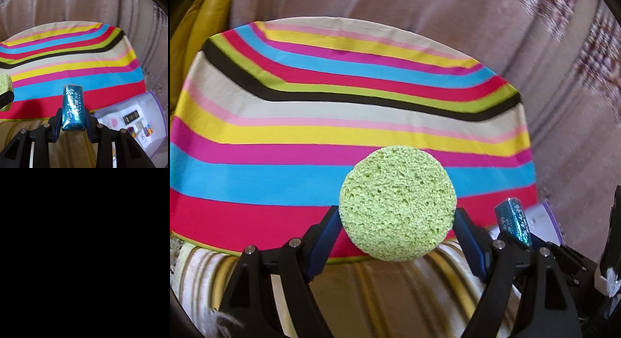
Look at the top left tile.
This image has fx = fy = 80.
The true width of the blue foil-wrapped box located at <73, 107> is 3.1 centimeters.
The depth of the blue foil-wrapped box located at <73, 107> is 10.9 centimeters.
